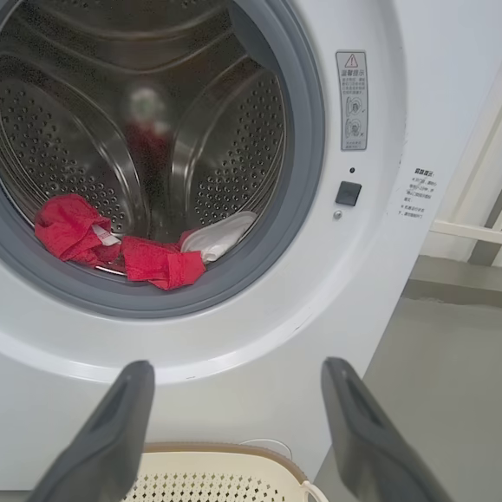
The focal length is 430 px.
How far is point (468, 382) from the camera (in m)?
1.026
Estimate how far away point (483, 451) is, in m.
0.835
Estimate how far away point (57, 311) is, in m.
0.457
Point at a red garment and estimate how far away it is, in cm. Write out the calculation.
Position in the image: (68, 218)
Edges: (43, 206), (110, 260)
Apparent size = sqrt((110 - 43)^2 + (260 - 206)^2) = 86 px
Actual size: about 10.1 cm
Distance from the camera = focal length * actual size / apparent size = 430 * 10.1 / 86 = 50.5 cm
